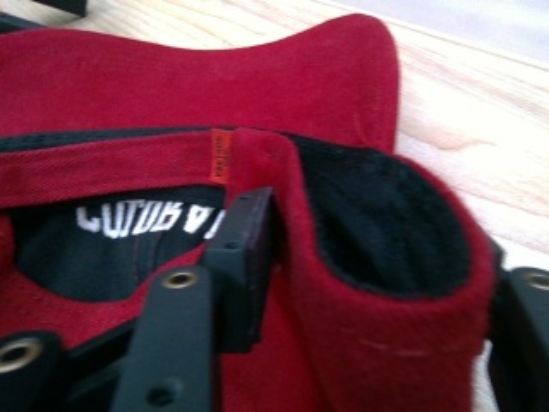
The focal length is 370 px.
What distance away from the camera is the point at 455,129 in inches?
5.55

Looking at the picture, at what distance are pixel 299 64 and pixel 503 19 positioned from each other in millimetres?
97

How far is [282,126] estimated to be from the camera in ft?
0.517

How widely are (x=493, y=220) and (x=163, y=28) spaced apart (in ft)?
0.723

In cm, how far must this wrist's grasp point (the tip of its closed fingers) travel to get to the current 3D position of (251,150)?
3.3

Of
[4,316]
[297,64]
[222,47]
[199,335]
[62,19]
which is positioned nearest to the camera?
[199,335]

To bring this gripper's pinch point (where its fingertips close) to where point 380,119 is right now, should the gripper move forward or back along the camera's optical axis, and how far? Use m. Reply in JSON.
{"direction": "forward", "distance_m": 0.019}

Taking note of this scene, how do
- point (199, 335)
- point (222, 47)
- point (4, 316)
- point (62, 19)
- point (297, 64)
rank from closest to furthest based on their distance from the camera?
point (199, 335)
point (4, 316)
point (297, 64)
point (222, 47)
point (62, 19)

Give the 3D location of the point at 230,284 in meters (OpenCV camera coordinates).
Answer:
(-0.008, 0.015, 0.074)

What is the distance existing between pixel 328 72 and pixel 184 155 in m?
0.073

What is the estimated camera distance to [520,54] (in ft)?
0.494

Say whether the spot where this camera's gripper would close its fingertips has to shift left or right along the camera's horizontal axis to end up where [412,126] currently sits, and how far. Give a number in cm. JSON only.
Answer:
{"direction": "right", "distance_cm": 3.9}

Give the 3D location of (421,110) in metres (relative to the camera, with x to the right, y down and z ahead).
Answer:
(0.062, -0.040, 0.150)

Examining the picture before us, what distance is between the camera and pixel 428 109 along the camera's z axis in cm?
15.0

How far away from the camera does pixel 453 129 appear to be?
14.1 cm

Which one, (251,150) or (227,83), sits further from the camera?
(227,83)

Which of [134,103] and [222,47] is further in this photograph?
[222,47]

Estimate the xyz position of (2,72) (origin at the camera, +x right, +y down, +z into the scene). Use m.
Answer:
(-0.115, -0.057, 0.166)

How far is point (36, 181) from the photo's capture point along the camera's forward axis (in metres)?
0.125

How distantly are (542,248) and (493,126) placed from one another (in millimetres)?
53

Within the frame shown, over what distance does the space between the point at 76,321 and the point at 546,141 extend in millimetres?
170

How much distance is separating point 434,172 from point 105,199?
0.397ft

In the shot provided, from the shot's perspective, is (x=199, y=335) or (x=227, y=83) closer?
(x=199, y=335)

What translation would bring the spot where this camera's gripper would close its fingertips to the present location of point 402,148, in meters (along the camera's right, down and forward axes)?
(0.032, -0.026, 0.032)

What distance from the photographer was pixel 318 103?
0.155 metres

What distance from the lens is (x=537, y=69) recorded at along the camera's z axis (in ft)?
0.480

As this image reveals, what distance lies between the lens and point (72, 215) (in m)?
0.139
